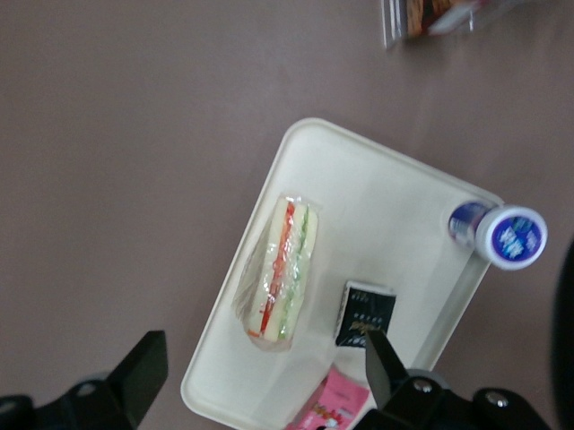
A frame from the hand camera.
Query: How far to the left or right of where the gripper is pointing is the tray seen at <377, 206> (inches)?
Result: right: 4.1 inches
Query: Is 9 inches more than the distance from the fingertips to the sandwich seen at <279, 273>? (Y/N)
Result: Y
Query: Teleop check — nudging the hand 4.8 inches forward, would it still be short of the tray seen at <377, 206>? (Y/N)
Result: Y
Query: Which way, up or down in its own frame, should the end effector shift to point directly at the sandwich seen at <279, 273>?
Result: down
